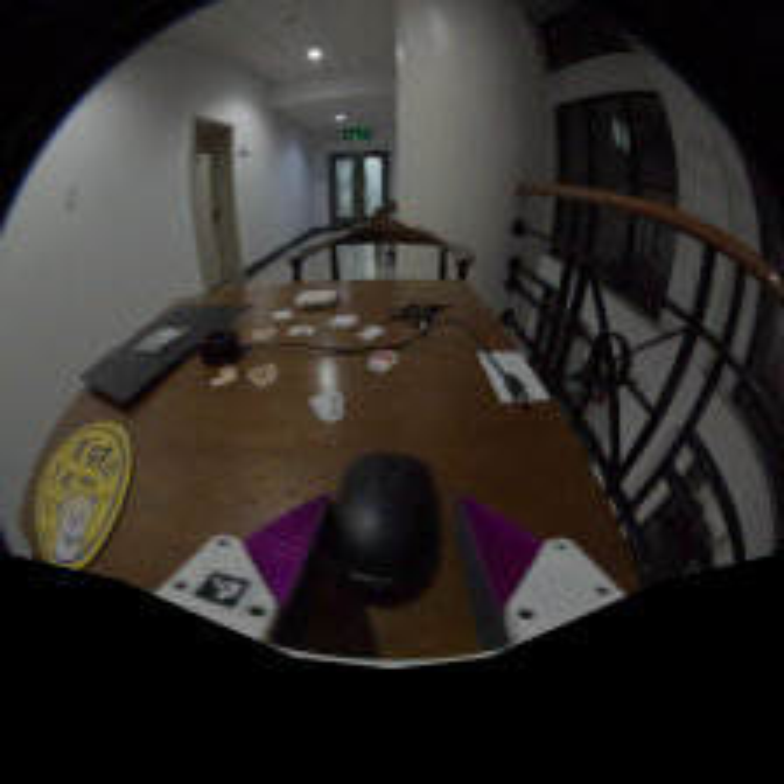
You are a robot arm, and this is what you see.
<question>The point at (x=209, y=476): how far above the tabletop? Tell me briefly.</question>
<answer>It's 0.0 cm up.</answer>
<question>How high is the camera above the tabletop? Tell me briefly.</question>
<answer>The camera is at 18.4 cm.</answer>
